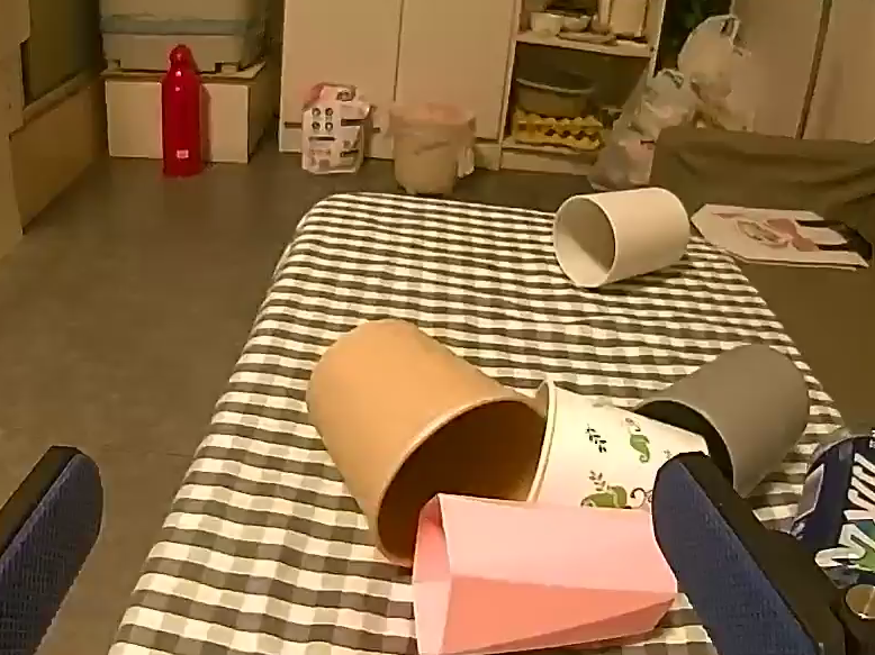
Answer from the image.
Operator: After turning the image a quarter turn clockwise, would the brown paper cup near x=409, y=422 sit below or above the red bottle near x=185, y=158?
Robot: below
Operator: If the goal is to get the red bottle near x=185, y=158 farther from the photo's vertical midline, should I tap its left or right side?
Robot: right
Operator: Would the white cup near x=610, y=235 need a longer hook than the brown paper cup near x=409, y=422 to pull it in to the camera?
Robot: yes
Operator: When swapping the brown paper cup near x=409, y=422 and the white cup near x=610, y=235, which object travels toward the left of the frame: the brown paper cup near x=409, y=422 or the white cup near x=610, y=235?
Robot: the white cup
